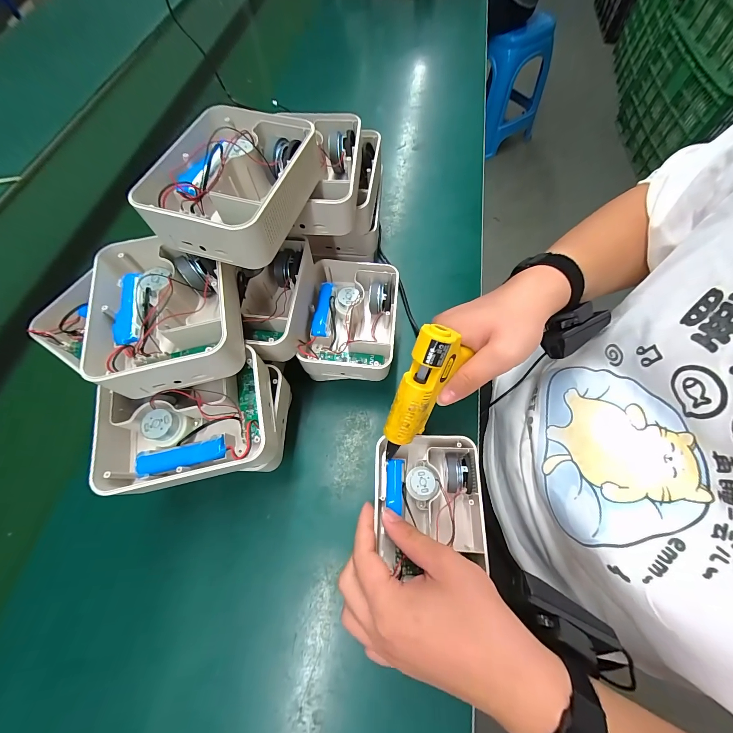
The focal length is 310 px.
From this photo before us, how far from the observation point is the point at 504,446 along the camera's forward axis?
1.325ft

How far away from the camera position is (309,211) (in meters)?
0.28

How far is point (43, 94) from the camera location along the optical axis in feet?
3.40

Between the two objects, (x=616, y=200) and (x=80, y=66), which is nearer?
(x=616, y=200)

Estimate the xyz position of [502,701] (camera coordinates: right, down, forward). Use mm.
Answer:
(86, 212, 195)

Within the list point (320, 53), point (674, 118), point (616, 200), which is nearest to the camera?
point (616, 200)

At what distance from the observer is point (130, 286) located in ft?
0.84

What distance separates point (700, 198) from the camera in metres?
0.27

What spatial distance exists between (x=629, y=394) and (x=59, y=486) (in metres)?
0.64

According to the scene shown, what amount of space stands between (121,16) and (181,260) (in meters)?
1.25

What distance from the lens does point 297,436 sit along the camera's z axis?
0.36m

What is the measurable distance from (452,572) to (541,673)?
7.1 cm

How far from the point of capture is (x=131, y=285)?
255 mm

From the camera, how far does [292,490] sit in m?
0.34

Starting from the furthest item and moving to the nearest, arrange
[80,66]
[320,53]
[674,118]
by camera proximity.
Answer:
[674,118], [80,66], [320,53]

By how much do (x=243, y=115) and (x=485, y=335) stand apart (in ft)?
0.91

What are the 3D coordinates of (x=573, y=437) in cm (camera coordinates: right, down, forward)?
(21.8, 7.5, 32.6)

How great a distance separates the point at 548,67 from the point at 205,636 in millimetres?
2219

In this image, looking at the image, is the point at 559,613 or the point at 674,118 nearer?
the point at 559,613

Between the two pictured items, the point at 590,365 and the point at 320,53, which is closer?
the point at 590,365

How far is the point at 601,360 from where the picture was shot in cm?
33.3

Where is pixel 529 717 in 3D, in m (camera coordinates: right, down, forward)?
(0.101, 0.217, 0.191)

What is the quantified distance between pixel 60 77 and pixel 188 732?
1.72 metres
